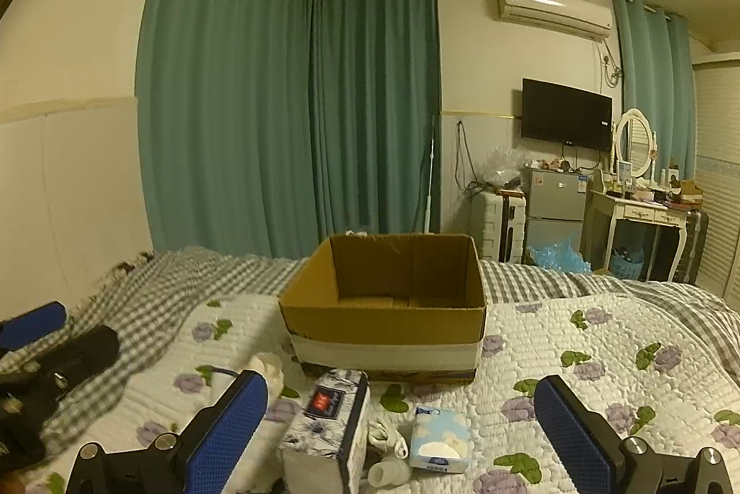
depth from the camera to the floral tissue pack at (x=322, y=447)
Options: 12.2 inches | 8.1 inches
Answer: 8.1 inches
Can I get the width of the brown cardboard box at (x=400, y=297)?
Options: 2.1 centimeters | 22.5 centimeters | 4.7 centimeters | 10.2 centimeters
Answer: 22.5 centimeters
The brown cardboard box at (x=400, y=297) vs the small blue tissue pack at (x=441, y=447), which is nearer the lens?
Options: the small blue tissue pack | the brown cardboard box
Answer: the small blue tissue pack
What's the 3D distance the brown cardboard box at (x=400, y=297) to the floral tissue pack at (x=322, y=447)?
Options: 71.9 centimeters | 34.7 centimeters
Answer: 34.7 centimeters
